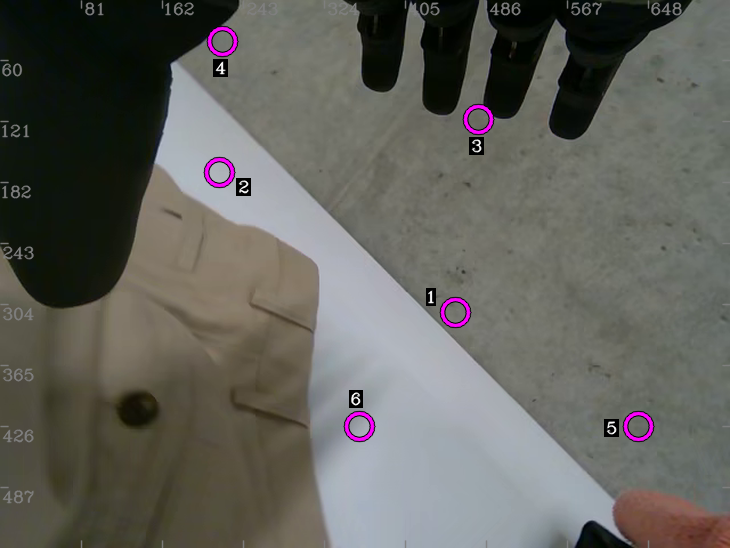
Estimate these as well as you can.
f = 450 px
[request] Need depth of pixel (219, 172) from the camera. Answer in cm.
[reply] 56.5 cm
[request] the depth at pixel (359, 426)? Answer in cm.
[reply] 37.1 cm
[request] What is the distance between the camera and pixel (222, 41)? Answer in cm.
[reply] 73.6 cm
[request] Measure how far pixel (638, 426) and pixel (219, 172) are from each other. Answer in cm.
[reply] 61.0 cm
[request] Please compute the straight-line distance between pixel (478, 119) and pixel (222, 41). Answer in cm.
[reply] 44.8 cm
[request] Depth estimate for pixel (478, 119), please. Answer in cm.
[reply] 58.2 cm
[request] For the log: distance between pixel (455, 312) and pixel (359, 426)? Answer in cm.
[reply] 30.0 cm
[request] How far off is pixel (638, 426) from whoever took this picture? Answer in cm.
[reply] 55.2 cm
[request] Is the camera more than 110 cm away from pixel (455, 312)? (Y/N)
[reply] N
